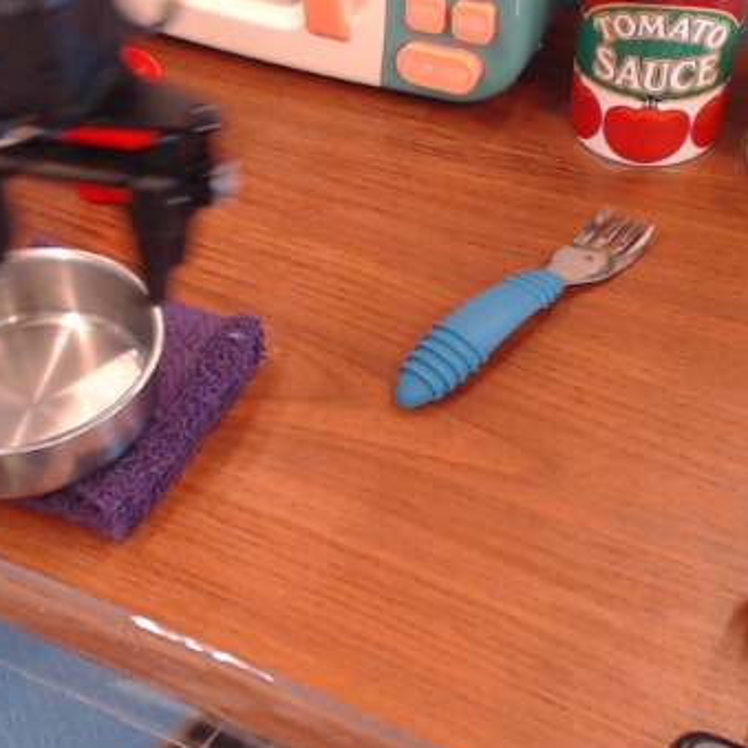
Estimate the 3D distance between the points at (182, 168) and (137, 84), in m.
0.03
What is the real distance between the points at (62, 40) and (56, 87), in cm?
1.5
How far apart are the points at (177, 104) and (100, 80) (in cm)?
2.5
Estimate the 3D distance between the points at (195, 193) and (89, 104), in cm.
3.8
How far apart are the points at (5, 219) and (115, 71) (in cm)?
6.9
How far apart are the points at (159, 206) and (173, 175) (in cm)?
1.0
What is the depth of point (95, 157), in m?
0.39
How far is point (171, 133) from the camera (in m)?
0.38
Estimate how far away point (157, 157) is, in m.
0.38
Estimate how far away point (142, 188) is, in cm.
37.6
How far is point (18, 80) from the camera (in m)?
0.36
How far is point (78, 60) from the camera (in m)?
0.36
